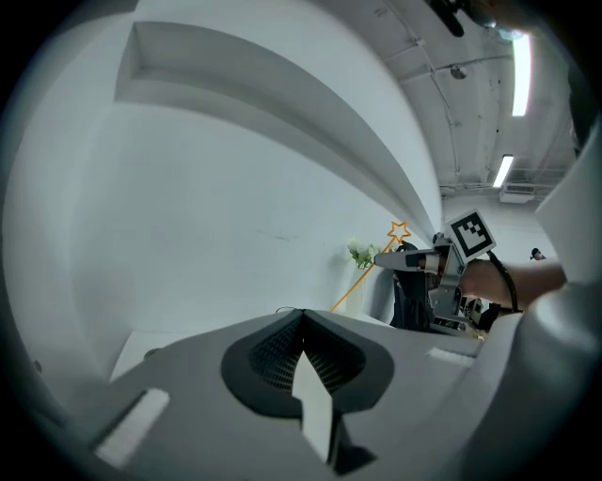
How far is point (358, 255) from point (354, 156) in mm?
466

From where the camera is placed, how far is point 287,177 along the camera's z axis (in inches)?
16.09

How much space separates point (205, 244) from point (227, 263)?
7.0cm

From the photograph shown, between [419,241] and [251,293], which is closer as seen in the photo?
[251,293]

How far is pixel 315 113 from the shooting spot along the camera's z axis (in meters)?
0.389

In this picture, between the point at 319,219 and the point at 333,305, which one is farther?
the point at 333,305

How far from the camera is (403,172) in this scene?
61.5 cm

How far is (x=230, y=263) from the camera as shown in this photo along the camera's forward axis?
1.091ft

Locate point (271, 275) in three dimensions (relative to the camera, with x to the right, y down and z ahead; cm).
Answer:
(-8.7, 10.5, 40.0)

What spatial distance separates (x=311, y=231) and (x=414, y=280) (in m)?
0.332

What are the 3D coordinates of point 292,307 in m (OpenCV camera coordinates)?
(-0.031, 0.229, 0.449)

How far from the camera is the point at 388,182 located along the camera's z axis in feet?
2.523

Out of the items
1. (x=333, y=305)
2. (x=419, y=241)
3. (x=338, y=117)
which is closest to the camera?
(x=338, y=117)

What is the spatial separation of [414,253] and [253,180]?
387 mm

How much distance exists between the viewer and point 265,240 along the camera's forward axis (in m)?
0.385

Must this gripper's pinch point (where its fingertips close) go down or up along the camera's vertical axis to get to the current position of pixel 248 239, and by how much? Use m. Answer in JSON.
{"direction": "up", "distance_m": 0.055}

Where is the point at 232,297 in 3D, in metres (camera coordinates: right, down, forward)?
(-0.180, 0.152, 0.337)

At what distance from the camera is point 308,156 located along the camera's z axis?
1.473ft

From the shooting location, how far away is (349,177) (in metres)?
0.584

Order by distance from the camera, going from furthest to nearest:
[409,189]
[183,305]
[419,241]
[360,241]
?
[419,241]
[409,189]
[360,241]
[183,305]

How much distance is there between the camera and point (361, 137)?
46.5cm

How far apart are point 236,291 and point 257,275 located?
0.229ft

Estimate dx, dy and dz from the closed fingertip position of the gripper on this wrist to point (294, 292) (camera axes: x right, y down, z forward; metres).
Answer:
(-0.029, 0.122, 0.343)

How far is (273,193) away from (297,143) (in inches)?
8.04

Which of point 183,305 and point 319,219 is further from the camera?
point 319,219

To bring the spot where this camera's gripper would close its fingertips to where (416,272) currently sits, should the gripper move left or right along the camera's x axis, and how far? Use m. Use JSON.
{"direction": "right", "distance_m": 0.191}

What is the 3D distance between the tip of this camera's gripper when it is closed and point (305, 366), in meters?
0.281
